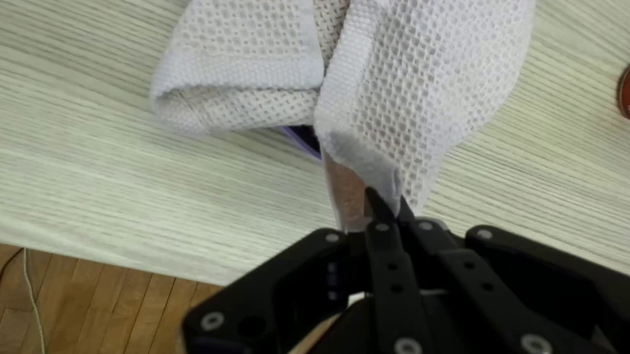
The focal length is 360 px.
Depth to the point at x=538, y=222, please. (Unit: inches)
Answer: 12.5 inches
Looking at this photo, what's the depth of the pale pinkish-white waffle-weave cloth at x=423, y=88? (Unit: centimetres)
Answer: 17.3 centimetres
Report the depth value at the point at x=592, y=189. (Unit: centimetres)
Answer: 32.7 centimetres
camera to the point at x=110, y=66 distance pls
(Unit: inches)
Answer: 8.2 inches
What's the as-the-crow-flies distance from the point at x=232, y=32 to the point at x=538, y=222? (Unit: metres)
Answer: 0.297 metres
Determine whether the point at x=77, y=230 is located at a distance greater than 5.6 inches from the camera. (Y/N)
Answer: Y
